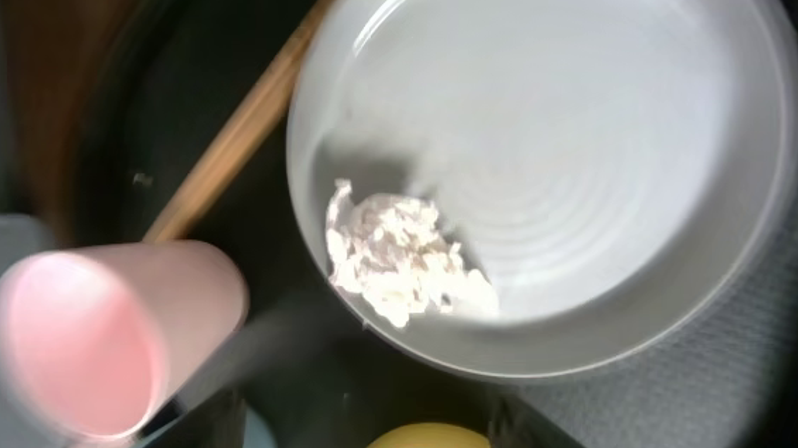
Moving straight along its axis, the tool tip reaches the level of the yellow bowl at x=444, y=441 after 0.085 meters.
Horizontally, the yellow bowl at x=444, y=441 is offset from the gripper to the right.
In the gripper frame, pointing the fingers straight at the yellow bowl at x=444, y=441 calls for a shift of 0.037 meters to the right and 0.102 meters down.
